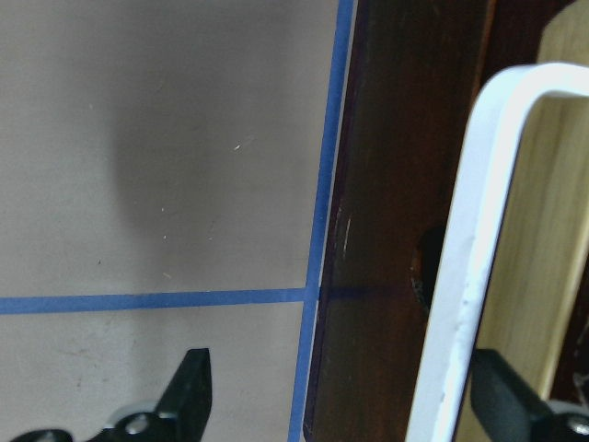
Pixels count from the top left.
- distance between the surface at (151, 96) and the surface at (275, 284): 141 mm.
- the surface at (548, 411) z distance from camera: 104 mm.
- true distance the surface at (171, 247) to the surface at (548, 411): 216 mm.
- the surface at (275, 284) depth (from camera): 292 mm.
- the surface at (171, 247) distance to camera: 265 mm.
